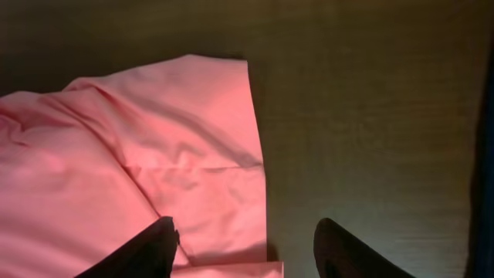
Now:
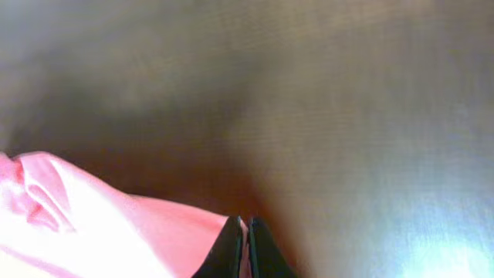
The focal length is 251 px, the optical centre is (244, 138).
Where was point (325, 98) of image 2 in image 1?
[275, 59]
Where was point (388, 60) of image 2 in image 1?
[313, 38]
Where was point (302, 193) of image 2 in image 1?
[258, 124]
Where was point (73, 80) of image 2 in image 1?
[65, 37]
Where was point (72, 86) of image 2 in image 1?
[62, 42]
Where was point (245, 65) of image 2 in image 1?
[222, 35]
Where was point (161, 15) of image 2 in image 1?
out of view
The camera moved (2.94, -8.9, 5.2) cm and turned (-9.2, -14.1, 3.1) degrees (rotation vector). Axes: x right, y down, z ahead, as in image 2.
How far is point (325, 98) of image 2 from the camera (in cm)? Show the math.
Same point in image 1: (275, 59)
Lens distortion: small
Corrected for the turn = (275, 59) rotated by (9.2, 14.1, -3.1) degrees = (340, 1)
Parallax in y = 1 - 98 = -97 px
Pixels from centre = 1 - 138 = -137 px
Depth = (focal length · move down - pixels from centre · move ahead) / parallax = (251 · (-8.9) - (-137) · 5.2) / (-97) = (-2233.9 - (-712.4)) / (-97) = -1521.5 / (-97) = 15.7 cm
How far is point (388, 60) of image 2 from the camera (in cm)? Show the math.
Same point in image 1: (313, 38)
Lens distortion: small
Corrected for the turn = (313, 38) rotated by (9.2, 14.1, -3.1) degrees = (388, -34)
Parallax in y = -34 - 60 = -94 px
Pixels from centre = -34 - 138 = -172 px
Depth = (focal length · move down - pixels from centre · move ahead) / parallax = (251 · (-8.9) - (-172) · 5.2) / (-94) = (-2233.9 - (-894.4)) / (-94) = -1339.5 / (-94) = 14.2 cm
